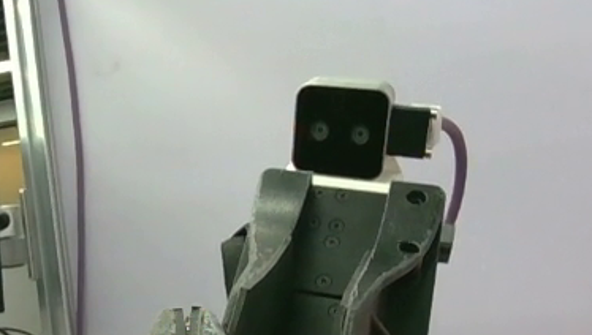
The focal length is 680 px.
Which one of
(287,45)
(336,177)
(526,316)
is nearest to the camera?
(336,177)

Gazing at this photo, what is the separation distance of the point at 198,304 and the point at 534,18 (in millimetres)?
443

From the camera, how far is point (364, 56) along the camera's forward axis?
2.417 feet

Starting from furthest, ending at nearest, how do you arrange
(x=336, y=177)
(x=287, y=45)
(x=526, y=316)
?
(x=287, y=45)
(x=526, y=316)
(x=336, y=177)

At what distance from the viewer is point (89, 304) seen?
28.33 inches

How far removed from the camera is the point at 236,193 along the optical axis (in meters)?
0.725

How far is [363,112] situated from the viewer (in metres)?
0.311

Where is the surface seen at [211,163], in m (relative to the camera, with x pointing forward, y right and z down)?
(0.732, -0.092, -0.004)

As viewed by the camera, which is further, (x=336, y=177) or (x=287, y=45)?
(x=287, y=45)

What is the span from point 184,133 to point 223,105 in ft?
0.171

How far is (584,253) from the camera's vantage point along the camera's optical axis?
0.703 m

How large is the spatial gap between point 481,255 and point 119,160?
1.282 feet

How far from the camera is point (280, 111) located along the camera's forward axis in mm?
735

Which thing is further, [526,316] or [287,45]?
[287,45]

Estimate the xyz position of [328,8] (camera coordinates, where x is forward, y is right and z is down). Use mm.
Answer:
(745, 30, -164)

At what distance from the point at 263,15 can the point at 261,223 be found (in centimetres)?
52.2

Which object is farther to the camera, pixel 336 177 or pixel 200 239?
pixel 200 239

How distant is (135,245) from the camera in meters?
0.725

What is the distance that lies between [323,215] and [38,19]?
595 mm

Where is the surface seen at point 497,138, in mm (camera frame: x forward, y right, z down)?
(720, 196, -27)

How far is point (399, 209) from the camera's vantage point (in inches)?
10.57

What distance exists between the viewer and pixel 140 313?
71.5cm

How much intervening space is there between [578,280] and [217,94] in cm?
40.7
